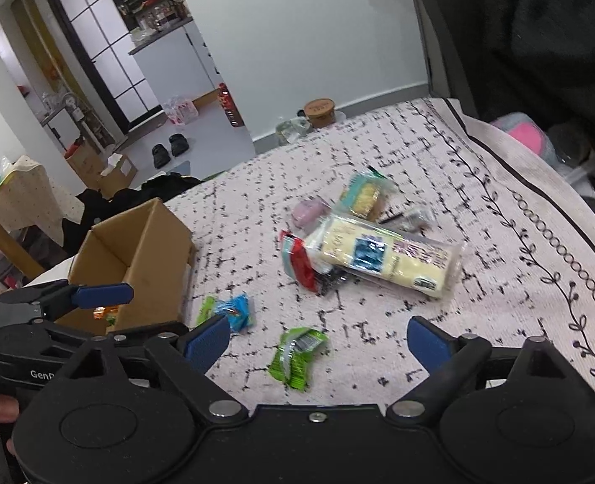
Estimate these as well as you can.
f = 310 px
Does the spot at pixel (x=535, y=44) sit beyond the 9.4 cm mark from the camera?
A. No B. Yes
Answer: B
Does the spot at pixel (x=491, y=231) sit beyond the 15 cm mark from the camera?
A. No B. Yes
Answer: B
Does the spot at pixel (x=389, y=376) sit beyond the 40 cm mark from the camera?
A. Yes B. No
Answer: B
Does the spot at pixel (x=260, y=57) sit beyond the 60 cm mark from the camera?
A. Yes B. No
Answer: A
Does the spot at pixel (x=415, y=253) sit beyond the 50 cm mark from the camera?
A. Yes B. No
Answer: B
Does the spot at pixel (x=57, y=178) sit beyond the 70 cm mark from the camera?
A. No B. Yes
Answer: B
